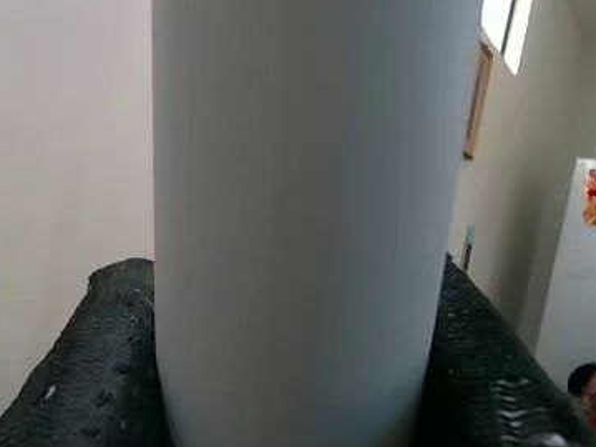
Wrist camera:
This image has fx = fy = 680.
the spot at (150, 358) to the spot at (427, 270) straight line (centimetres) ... 2.9
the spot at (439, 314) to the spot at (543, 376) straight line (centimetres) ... 1.2
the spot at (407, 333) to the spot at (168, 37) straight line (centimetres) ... 3.6
